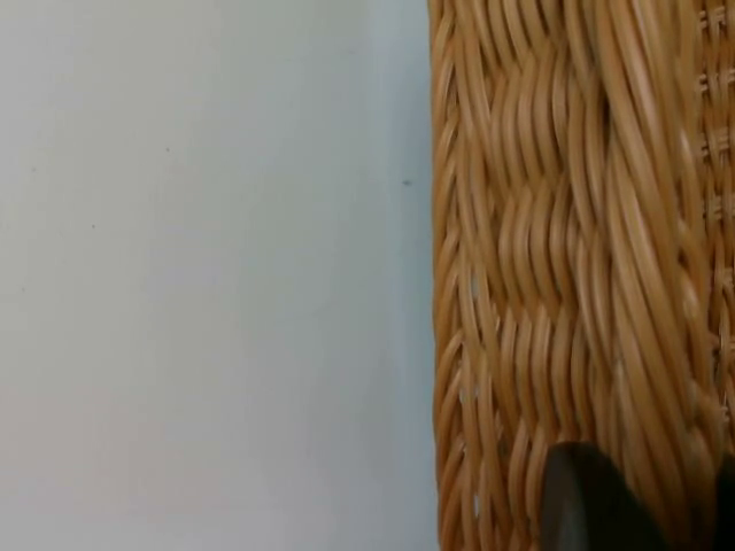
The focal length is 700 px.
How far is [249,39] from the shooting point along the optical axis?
0.311 meters

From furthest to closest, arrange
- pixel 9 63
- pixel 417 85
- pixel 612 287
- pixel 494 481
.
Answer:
pixel 417 85
pixel 9 63
pixel 494 481
pixel 612 287

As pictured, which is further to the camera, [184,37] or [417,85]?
[417,85]

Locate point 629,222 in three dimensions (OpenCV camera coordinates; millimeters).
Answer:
(40, -10, 111)

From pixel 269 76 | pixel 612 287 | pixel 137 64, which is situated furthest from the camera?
pixel 269 76

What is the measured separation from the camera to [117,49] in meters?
0.273

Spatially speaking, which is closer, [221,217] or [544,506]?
[544,506]

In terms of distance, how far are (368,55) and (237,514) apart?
0.226 metres

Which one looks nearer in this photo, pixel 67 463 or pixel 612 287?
pixel 612 287

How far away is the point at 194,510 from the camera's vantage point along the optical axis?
0.906 ft

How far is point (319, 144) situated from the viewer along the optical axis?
330 millimetres

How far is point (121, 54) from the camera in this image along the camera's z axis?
0.274m

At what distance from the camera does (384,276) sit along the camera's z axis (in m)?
0.348

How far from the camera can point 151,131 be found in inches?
10.97

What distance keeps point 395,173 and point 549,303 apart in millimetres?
239

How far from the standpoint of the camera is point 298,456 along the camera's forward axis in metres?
0.308

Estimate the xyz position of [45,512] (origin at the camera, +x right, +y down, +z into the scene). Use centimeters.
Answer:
(-11.1, 7.7, 24.2)

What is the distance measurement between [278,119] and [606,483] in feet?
0.832

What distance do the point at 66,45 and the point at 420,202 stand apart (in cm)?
18.1

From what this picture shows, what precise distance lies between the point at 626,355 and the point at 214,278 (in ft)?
0.682

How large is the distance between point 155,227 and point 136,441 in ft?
0.268

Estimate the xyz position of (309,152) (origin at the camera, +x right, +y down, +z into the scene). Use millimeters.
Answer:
(-29, -63, 326)

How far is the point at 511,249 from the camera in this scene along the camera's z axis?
5.36 inches
